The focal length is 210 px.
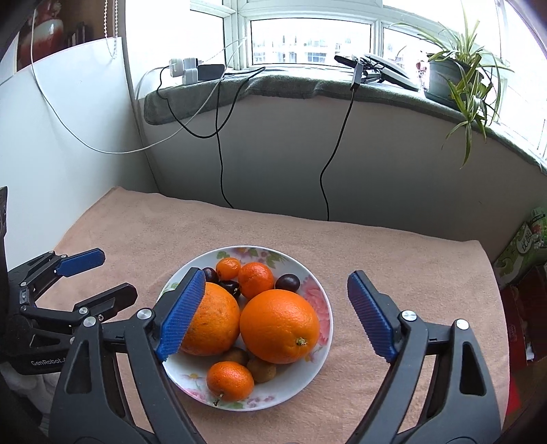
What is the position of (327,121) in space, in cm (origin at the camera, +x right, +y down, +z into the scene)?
(9.3, -16.8, 33.9)

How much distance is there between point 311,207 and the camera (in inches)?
18.34

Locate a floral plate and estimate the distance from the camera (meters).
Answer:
(293, 379), 0.137 meters

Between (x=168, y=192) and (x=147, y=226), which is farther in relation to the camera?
(x=168, y=192)

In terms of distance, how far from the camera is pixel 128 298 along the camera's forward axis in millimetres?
120

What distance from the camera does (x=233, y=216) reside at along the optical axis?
0.329 meters

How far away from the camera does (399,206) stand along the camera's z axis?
40.4 cm

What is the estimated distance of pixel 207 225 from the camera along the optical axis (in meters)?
0.315

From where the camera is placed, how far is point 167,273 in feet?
0.810

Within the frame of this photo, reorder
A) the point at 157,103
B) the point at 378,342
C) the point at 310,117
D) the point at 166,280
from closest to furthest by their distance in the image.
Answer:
the point at 378,342, the point at 166,280, the point at 310,117, the point at 157,103

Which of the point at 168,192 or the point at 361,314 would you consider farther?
the point at 168,192

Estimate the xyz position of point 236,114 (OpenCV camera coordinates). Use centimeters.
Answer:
(-7.5, -19.8, 37.2)

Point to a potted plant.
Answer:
(454, 71)

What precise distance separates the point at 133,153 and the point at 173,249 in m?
0.379

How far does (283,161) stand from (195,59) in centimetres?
33.7

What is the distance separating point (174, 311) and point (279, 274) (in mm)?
162

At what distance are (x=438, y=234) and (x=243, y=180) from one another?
0.510 meters

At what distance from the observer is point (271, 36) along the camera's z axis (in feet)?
2.686

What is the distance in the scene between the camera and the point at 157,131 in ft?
1.477
